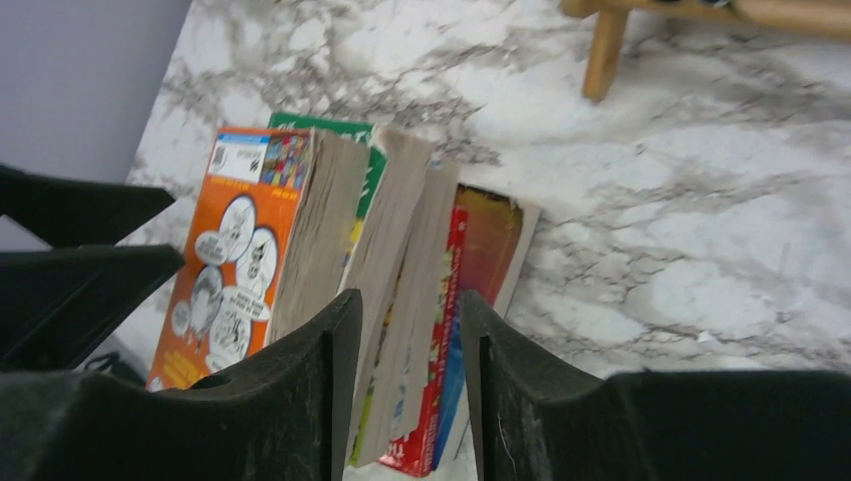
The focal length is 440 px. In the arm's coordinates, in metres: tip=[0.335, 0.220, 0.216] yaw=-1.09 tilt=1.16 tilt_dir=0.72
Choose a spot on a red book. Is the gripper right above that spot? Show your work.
Red book: at (408, 455)
Where the gripper would land: (546, 319)
Offset right in the picture ≈ -0.094 m
Offset up in the picture ≈ -0.095 m
Picture right, in the arm's axes = (cos(yaw), sin(yaw)) = (cos(-1.09), sin(-1.09)) = (0.462, -0.887)
Picture up, in the arm's axes = (-sin(yaw), cos(yaw)) = (0.887, 0.462)
Move = offset right × picture right + offset up × picture up = -0.094 × (0.462, -0.887) + (-0.095) × (0.887, 0.462) = (-0.128, 0.039) m
Target = tip + move = (0.335, 0.220) + (-0.128, 0.039) = (0.207, 0.259) m
Length of the move = √((-0.128)² + 0.039²) = 0.134 m
Lined up (within 0.02 m)? 0.134 ≥ 0.02, so no
